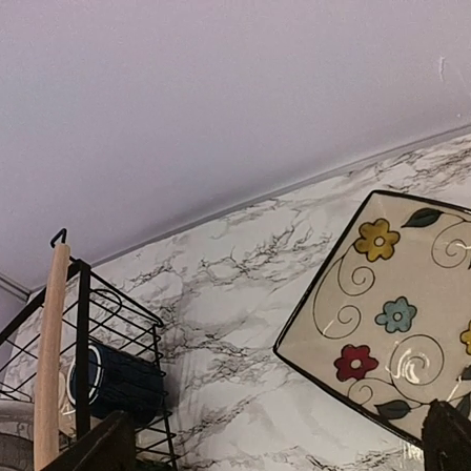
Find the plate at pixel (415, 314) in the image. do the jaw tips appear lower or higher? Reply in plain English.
The jaw tips are lower in the image.
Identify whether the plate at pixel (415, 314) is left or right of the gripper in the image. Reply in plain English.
Relative to my fingers, the plate at pixel (415, 314) is on my right.
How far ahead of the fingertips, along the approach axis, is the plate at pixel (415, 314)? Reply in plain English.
The axial distance from the jaws to the plate at pixel (415, 314) is 18.7 centimetres.
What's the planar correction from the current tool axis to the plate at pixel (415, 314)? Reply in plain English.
The in-plane displacement from the gripper axis to the plate at pixel (415, 314) amounts to 12.8 centimetres right and 9.9 centimetres down.
